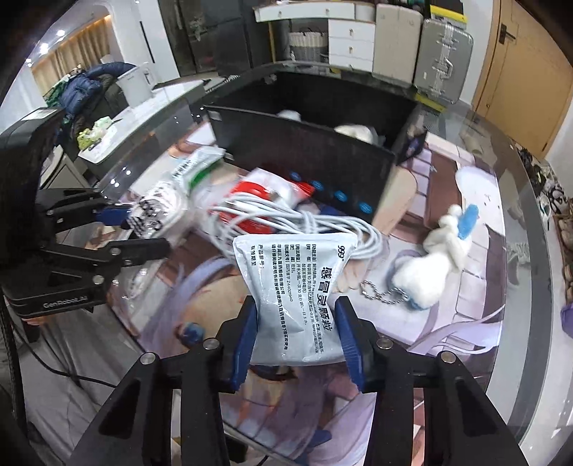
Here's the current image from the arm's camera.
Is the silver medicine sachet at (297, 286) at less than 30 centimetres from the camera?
Yes.
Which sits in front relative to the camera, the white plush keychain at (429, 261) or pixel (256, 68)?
The white plush keychain at (429, 261).
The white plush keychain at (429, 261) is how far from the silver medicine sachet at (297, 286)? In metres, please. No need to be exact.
Approx. 0.10 metres.
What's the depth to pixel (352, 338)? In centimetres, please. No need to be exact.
Approx. 8 centimetres.
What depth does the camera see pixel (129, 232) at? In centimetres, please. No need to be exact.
Approx. 15 centimetres.
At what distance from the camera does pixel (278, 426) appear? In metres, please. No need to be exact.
Approx. 0.10 metres.
